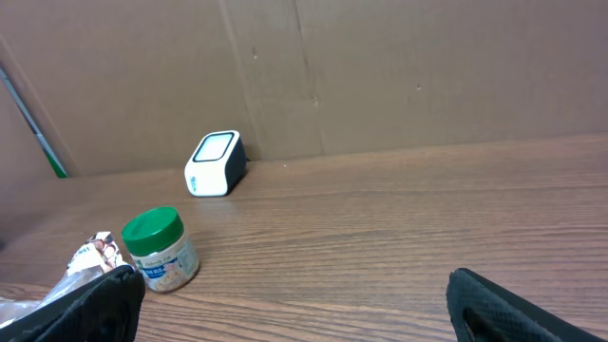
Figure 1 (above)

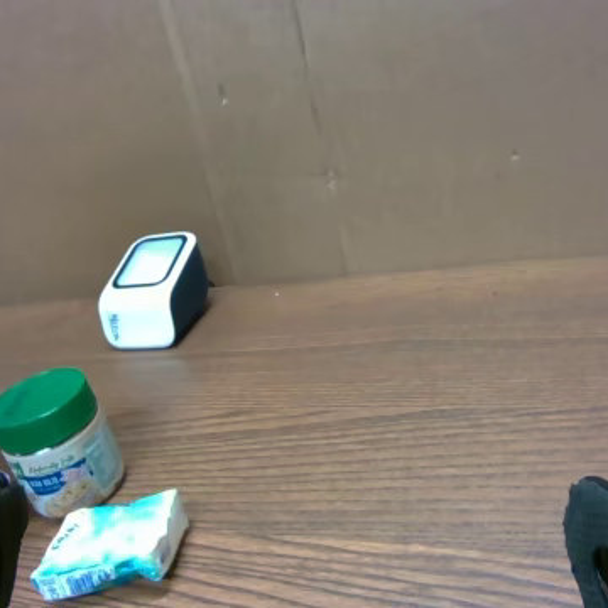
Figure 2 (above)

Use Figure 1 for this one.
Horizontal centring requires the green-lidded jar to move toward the right.
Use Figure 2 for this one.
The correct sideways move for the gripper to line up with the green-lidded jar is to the left.
